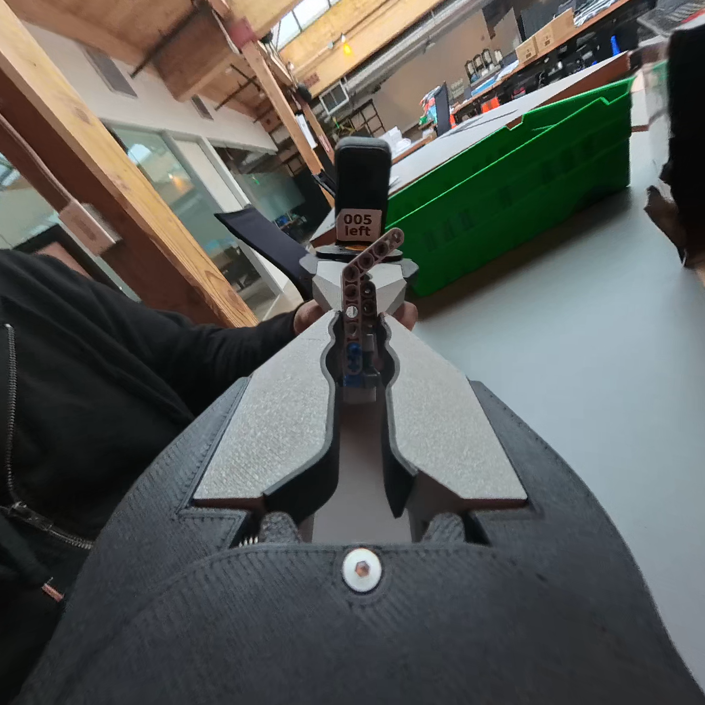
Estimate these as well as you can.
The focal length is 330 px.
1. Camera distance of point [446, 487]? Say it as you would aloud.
sixty-six millimetres
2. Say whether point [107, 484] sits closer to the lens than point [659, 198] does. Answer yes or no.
no
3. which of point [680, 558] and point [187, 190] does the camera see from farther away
point [187, 190]
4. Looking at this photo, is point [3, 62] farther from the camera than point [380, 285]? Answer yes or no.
yes
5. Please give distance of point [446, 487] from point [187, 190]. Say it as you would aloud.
five thousand forty-three millimetres
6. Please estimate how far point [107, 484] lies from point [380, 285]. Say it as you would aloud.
two hundred eighty millimetres
